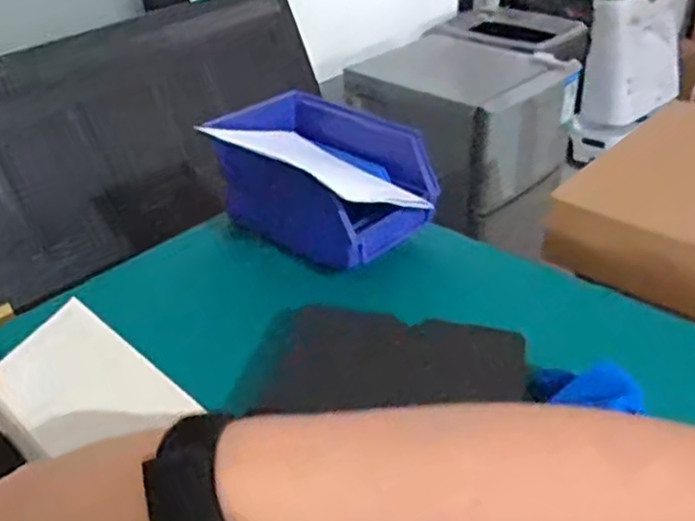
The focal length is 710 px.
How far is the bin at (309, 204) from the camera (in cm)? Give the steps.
Opposite edges: (224, 179), (437, 179)
True size ≈ 23.4 cm
Size in the image = 437 - 224 = 213 px
Depth = focal length · true size / size in the image = 710 · 23.4 / 213 = 78.0 cm
